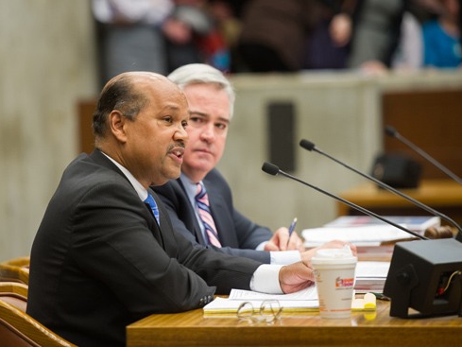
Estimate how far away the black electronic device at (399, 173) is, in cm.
1079.7
